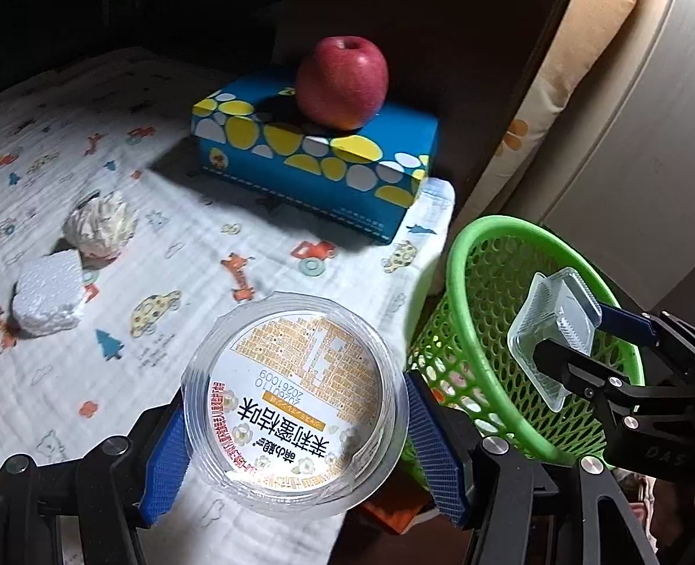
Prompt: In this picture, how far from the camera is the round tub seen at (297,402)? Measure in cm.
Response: approx. 10.0 cm

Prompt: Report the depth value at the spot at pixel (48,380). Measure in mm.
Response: approx. 185 mm

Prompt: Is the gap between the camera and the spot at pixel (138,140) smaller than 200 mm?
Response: no

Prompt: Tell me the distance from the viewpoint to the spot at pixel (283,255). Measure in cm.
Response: approx. 31.1 cm

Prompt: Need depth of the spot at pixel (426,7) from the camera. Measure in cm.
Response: approx. 30.2 cm

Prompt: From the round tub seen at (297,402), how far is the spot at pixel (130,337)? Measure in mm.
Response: approx. 194 mm

